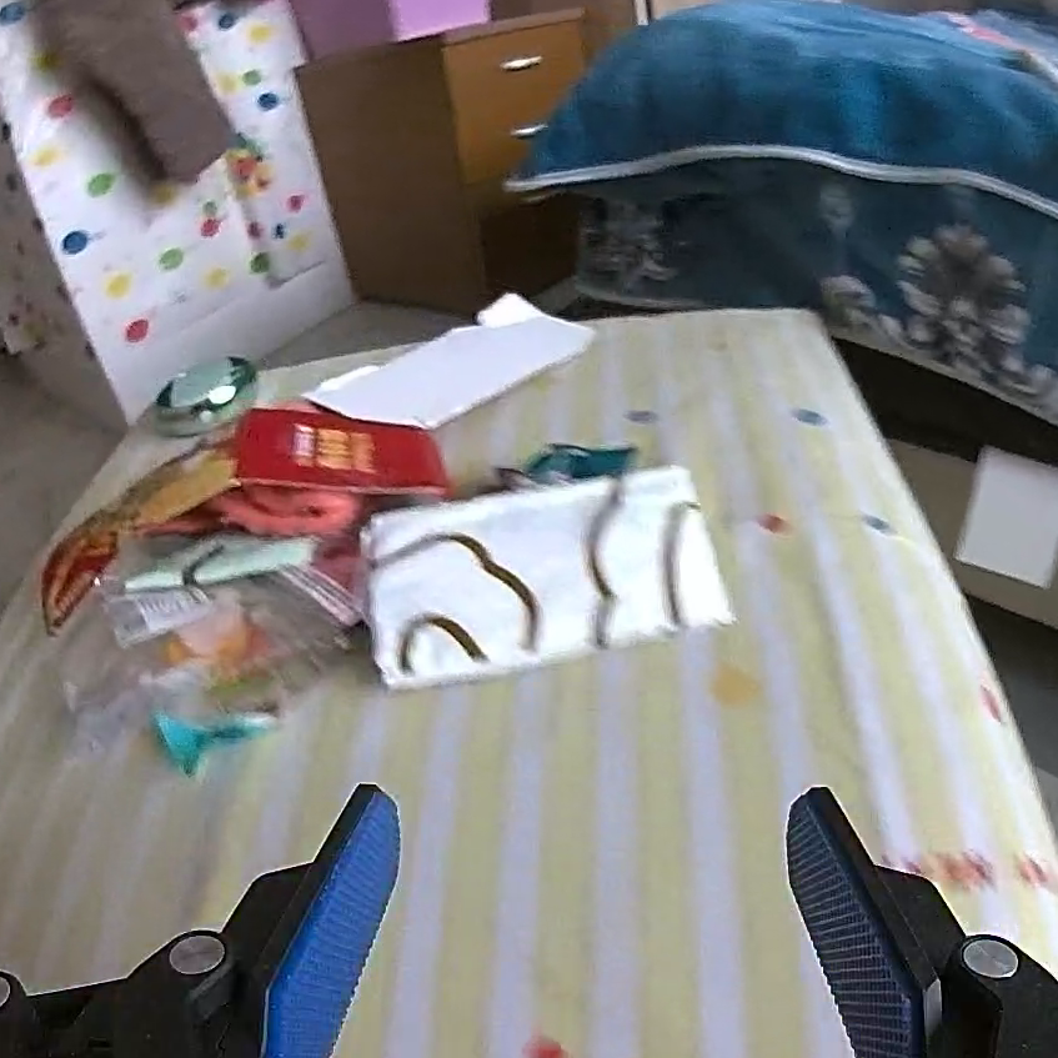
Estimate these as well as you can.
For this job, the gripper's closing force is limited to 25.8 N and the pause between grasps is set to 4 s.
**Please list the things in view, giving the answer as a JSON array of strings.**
["gripper jaws with blue pads", "striped surface", "white item with dark gold curved lines", "red packet", "flat white item", "shiny green rounded object", "clear plastic packaging", "small teal object", "wooden drawer unit", "blue bedding", "white covering with colourful dots"]

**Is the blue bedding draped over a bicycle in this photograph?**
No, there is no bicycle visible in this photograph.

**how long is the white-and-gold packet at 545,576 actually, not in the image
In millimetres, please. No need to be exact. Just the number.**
120

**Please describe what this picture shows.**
The picture shows a gripper with two blue-padded jaws facing a striped surface that holds a cluster of assorted items, with a wooden drawer unit and blue bedding in the background.

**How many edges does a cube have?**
A cube has twelve edges.

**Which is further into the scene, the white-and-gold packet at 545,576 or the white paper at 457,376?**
white paper

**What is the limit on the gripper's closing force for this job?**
The gripper's closing force is limited to 25.8 N.

